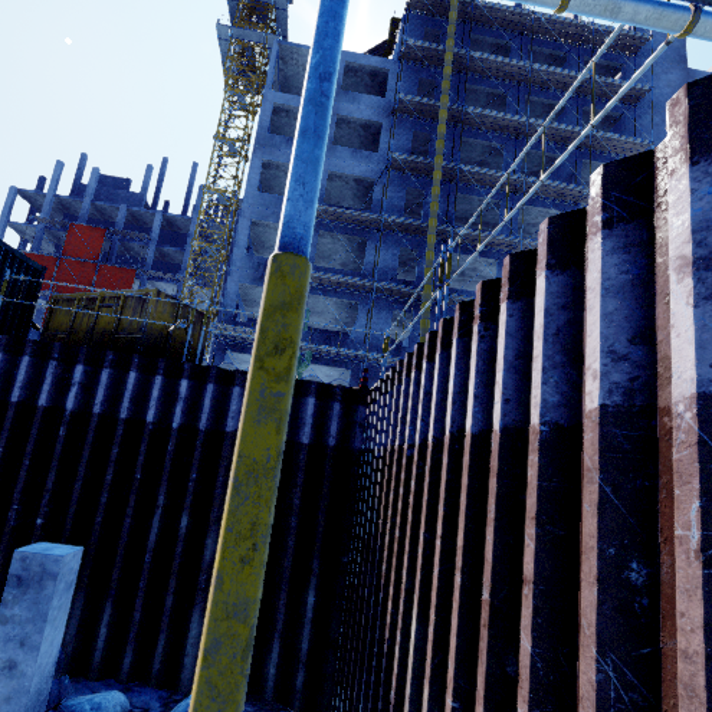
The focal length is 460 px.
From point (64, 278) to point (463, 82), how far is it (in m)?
41.3

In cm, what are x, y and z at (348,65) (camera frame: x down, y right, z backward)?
(-1917, -56, -3099)

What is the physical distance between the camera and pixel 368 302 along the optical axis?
26337mm

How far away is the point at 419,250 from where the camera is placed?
2775 cm

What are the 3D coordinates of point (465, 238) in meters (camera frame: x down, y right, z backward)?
(-6.85, 6.30, -27.38)

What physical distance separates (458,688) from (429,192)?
28.7 metres

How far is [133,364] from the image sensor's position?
8.74m

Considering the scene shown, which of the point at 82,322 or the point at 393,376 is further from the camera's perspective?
the point at 82,322

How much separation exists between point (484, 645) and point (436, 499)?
61.9 inches

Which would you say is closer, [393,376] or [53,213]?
[393,376]

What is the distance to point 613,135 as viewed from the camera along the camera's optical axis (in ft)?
96.4

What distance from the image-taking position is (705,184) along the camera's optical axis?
5.69 ft

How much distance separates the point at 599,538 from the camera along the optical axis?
1927mm

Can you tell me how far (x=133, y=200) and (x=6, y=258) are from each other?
5108 cm

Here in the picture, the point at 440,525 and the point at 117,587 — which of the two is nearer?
the point at 440,525

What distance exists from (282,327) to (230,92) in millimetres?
48556

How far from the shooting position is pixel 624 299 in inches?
83.4

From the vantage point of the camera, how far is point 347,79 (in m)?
32.1

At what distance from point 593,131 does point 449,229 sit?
11630 mm

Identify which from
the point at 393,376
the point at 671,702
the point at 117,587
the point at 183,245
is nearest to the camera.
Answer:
the point at 671,702

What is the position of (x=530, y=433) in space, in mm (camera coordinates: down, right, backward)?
(439, 970, -2619)

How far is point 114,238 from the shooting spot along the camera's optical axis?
4995 cm

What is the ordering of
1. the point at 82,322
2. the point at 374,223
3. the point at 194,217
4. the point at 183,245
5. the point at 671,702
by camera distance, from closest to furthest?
the point at 671,702, the point at 82,322, the point at 374,223, the point at 194,217, the point at 183,245
